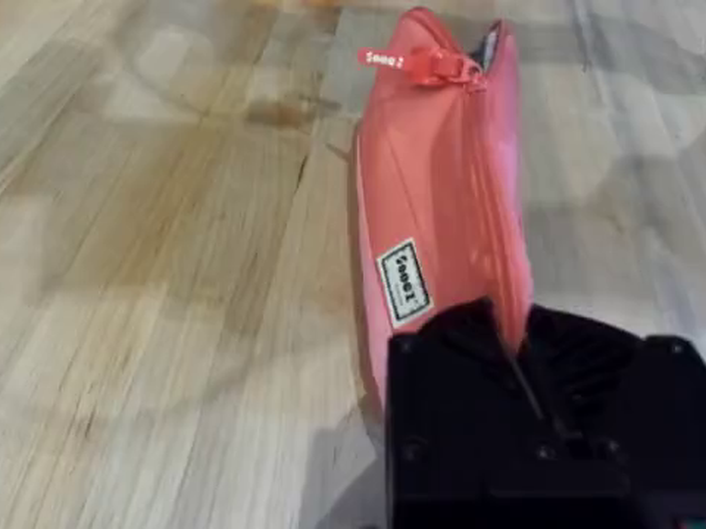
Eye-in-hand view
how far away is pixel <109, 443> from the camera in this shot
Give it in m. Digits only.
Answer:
0.213
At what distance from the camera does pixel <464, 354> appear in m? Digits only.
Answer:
0.144
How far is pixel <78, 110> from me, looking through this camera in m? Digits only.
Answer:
0.313
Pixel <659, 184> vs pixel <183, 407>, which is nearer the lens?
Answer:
pixel <183, 407>
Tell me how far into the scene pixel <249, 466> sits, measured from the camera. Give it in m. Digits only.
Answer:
0.218
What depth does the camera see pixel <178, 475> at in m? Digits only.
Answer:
0.211
